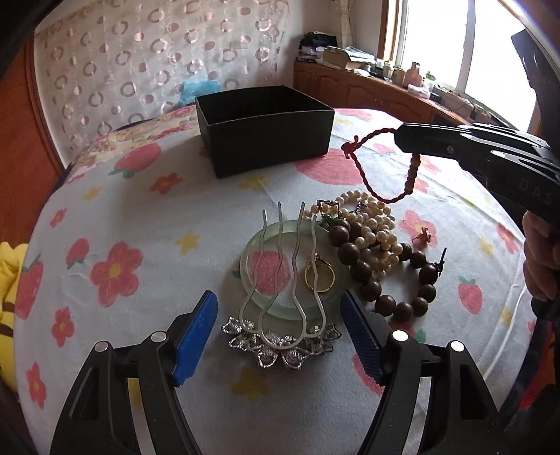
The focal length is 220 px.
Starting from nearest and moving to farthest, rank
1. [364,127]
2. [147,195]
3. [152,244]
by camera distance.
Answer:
[152,244] → [147,195] → [364,127]

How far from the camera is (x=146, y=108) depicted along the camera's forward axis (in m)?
1.39

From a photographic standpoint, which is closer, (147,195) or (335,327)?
(335,327)

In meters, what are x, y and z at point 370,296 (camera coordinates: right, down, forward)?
(0.055, 0.035, 0.119)

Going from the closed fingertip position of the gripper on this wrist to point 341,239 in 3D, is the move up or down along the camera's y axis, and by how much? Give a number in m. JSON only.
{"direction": "up", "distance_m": 0.034}

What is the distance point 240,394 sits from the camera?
9.1 cm

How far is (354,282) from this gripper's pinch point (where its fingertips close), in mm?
49

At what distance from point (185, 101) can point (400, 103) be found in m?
1.71

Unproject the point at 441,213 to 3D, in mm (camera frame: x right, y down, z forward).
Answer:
(174, -27, 183)

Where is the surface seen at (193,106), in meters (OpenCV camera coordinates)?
(-0.538, -0.819, 1.075)

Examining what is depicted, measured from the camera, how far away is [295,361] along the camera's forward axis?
0.322 feet

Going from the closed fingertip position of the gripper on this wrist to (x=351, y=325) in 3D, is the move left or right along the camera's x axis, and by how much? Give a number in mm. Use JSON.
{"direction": "right", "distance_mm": 35}

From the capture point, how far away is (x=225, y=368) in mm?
99

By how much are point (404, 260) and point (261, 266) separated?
0.345 ft

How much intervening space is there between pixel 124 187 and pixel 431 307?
314mm

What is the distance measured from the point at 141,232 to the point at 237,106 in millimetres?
208

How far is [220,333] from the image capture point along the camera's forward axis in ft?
0.37

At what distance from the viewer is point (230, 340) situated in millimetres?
109

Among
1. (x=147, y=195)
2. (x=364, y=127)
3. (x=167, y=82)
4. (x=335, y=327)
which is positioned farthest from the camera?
(x=167, y=82)

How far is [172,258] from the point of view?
0.14m

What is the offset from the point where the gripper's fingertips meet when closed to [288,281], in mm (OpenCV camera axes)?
(6, -8, 4)

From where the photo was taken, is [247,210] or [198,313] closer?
[198,313]

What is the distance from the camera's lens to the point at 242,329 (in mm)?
110

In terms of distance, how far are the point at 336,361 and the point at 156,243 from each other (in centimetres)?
15.0

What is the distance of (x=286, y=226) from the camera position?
0.532 ft

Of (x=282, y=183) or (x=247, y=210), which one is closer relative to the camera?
(x=247, y=210)

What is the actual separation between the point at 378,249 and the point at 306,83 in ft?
7.17
